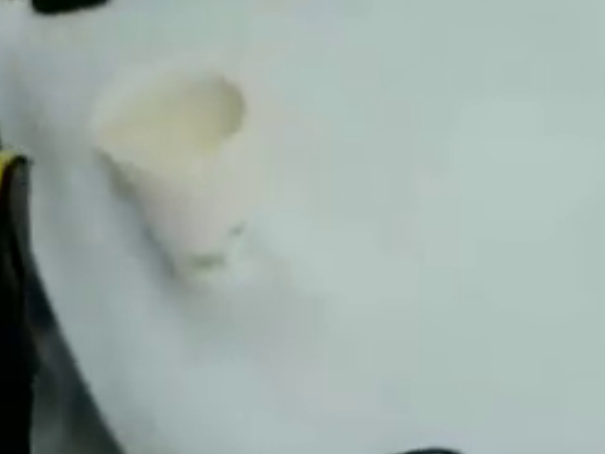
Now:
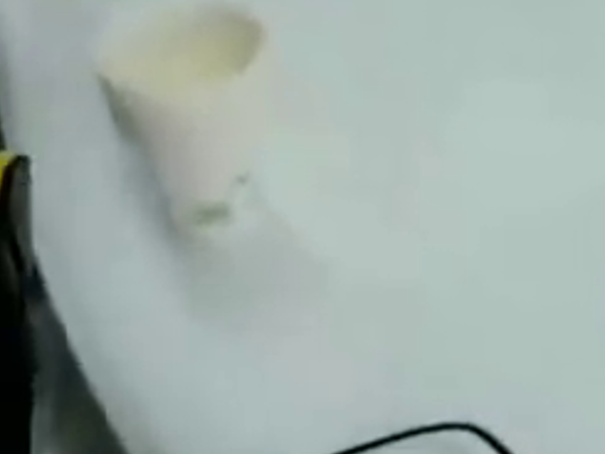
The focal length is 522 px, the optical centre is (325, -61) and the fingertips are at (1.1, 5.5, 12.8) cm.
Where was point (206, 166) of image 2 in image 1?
[201, 224]
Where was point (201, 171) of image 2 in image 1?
[197, 229]
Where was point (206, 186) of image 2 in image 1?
[202, 240]
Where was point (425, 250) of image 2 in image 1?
[418, 282]
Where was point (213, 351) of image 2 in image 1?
[213, 384]
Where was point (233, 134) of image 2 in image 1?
[227, 194]
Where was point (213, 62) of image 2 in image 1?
[204, 128]
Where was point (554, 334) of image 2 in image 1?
[548, 349]
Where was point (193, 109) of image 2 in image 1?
[187, 177]
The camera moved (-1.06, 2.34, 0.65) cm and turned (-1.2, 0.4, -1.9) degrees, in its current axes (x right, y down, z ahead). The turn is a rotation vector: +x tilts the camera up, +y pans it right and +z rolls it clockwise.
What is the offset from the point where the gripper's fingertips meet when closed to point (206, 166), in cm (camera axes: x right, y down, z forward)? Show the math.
In image 1: (201, 224)
Lens distortion: too large to triangulate
Estimated depth: about 20.6 cm
Right of the camera: about -5.1 cm
Down from the camera: about 9.8 cm
Offset = (right, down, depth) - fingertips = (-5.1, 9.8, 20.6) - (1.1, 5.5, 12.8) = (-6.2, 4.3, 7.8) cm
Between the fingers? no
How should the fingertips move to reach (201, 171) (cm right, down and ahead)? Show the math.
In image 1: (197, 229)
Lens distortion: too large to triangulate
Estimated depth: about 20.7 cm
Right of the camera: about -5.4 cm
Down from the camera: about 10.1 cm
Offset = (right, down, depth) - fingertips = (-5.4, 10.1, 20.7) - (1.1, 5.5, 12.8) = (-6.5, 4.6, 7.9) cm
Between the fingers? no
